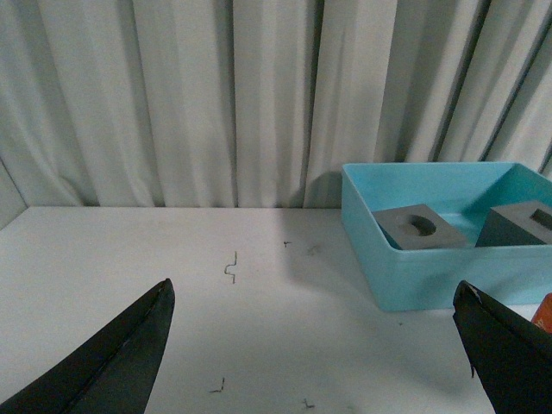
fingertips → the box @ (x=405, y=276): 13.0 inches.
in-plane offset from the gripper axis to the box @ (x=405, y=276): Right by 5.6 inches, then down by 7.6 inches.
